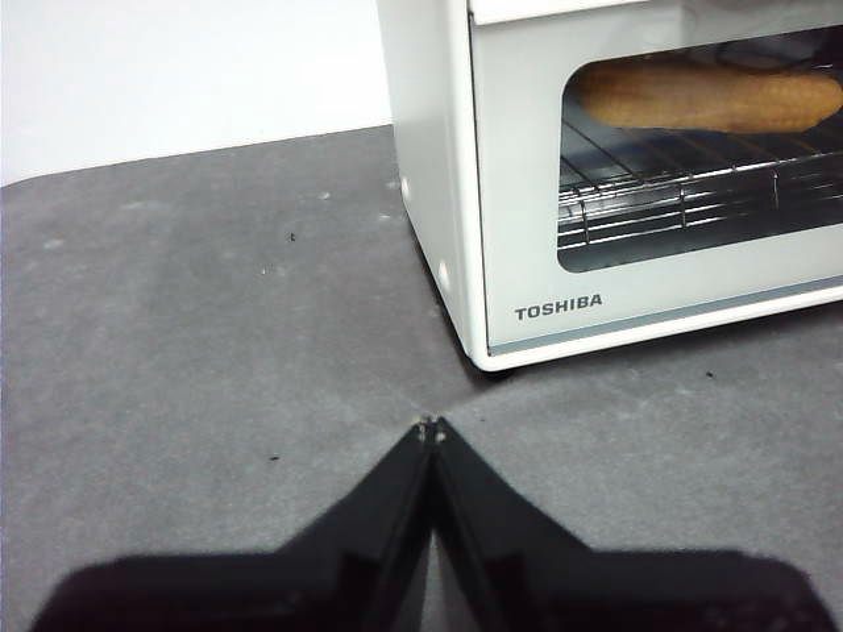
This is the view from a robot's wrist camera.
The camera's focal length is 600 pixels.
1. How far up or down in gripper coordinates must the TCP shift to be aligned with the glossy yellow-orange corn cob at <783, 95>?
2.7 inches up.
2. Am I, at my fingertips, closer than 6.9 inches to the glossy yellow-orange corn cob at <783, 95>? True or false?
False.
